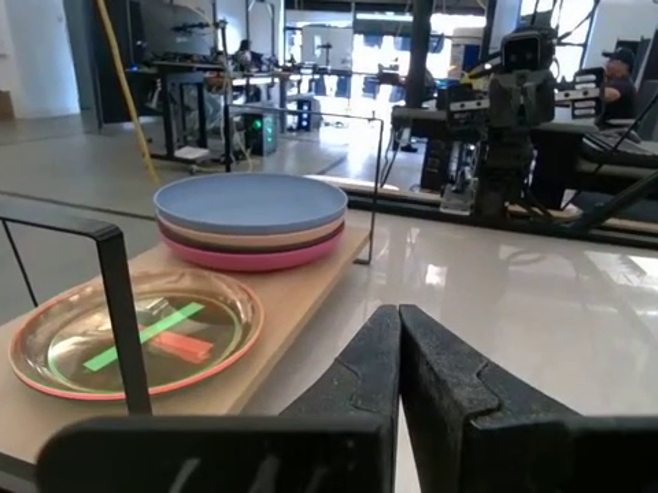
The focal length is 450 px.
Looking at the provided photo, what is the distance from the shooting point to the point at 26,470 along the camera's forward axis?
0.246 metres

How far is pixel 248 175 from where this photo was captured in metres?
0.559

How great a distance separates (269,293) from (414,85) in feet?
2.747

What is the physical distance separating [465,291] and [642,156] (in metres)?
0.705

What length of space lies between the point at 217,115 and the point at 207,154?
1.659 ft

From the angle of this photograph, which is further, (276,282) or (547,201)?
(547,201)

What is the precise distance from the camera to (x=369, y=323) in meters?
0.093

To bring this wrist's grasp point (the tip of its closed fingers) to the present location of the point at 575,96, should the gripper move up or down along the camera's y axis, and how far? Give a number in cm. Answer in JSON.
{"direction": "up", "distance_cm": 21.1}

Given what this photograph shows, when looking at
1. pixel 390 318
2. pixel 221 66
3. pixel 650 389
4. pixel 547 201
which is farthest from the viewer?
pixel 221 66

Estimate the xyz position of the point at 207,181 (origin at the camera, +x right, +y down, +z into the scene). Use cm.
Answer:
(-14.1, -7.6, 53.0)

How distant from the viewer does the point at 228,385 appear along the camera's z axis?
297 mm

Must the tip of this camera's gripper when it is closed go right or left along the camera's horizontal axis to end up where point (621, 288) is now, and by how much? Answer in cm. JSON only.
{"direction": "right", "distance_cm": 37.1}

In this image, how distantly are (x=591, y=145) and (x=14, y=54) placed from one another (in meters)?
6.344

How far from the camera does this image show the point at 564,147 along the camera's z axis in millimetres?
928

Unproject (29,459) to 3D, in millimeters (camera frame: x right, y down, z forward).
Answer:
(-159, 114, 244)

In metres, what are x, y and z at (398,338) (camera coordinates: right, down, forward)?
(0.013, 0.018, 0.084)

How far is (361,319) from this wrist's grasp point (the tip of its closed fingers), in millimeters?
368

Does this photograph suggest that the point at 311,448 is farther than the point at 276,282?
No

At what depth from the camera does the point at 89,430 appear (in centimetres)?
3.7

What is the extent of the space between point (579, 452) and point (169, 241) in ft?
1.447

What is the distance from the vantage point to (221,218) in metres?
0.487

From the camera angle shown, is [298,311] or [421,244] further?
[421,244]

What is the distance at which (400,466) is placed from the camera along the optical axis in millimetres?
297

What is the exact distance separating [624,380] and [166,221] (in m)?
0.453

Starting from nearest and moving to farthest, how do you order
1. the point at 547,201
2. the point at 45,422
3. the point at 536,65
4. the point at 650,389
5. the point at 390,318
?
the point at 390,318 < the point at 45,422 < the point at 650,389 < the point at 536,65 < the point at 547,201

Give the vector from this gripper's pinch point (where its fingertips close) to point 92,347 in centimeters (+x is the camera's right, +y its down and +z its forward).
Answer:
(-18.7, 5.2, 21.9)

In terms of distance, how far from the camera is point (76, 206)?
3.168 metres
